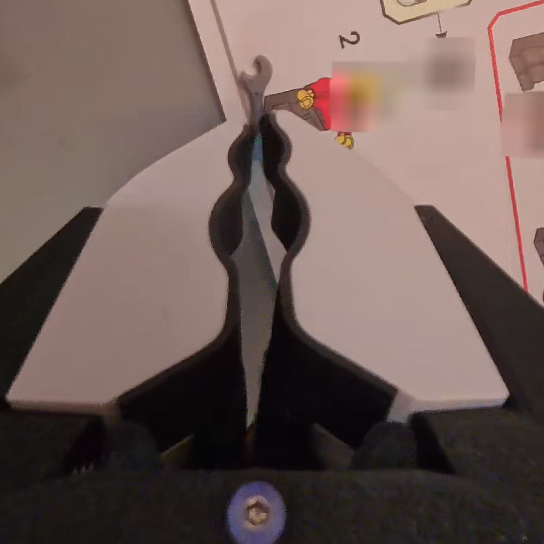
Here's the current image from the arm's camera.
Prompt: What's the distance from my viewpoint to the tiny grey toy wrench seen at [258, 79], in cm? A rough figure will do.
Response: 13 cm.

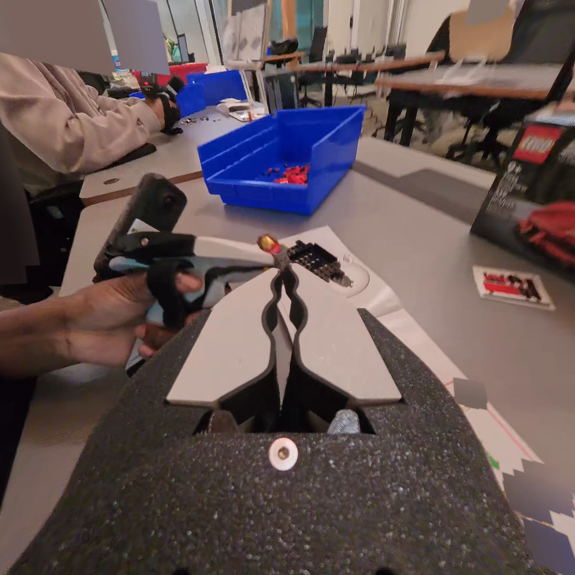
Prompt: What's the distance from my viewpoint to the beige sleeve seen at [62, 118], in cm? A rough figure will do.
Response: 56 cm.

